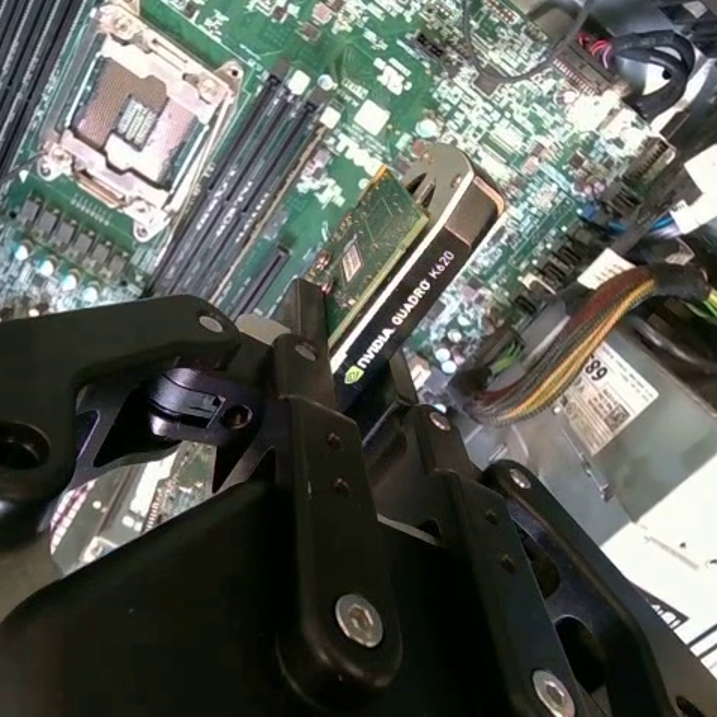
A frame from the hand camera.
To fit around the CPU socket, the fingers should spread 7.7 cm.
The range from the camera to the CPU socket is 28.9 cm.
